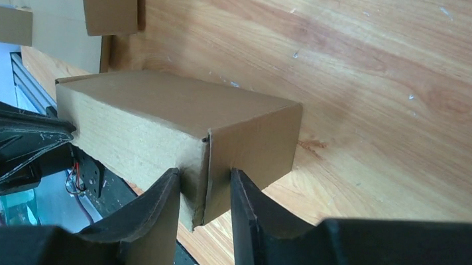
distance left right from fingers to the small cardboard box near (159, 121)?
Answer: 1.8 centimetres to the left
Estimate the camera's range to the small cardboard box near (159, 121).
Answer: 15.1 centimetres
